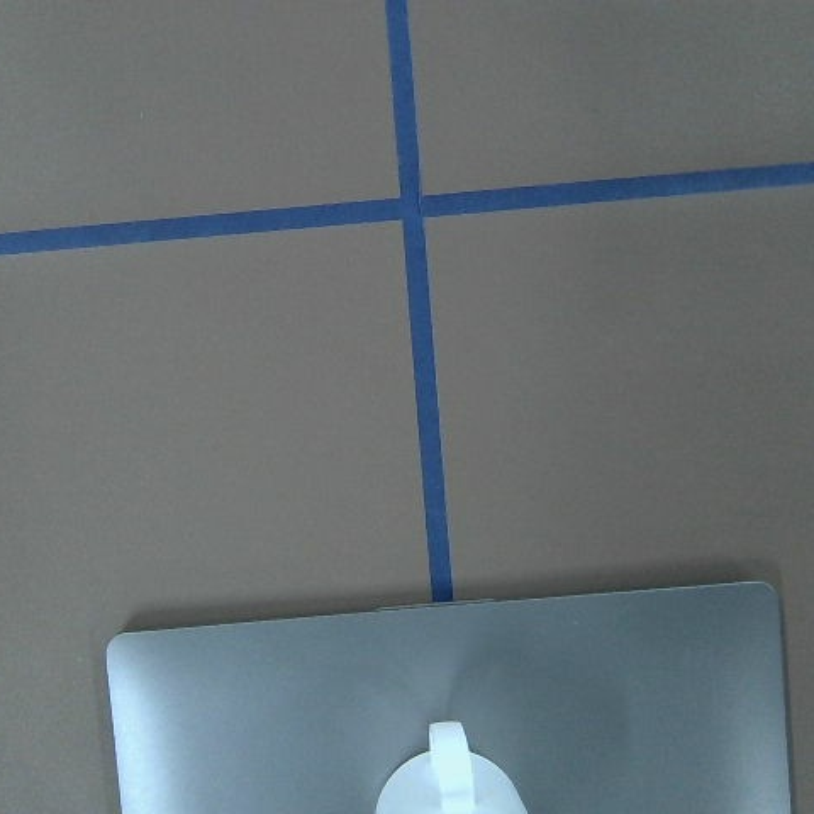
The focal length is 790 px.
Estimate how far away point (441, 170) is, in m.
0.362
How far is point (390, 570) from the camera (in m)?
0.371
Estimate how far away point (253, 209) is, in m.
0.365
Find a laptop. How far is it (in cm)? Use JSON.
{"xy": [299, 713], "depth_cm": 36.2}
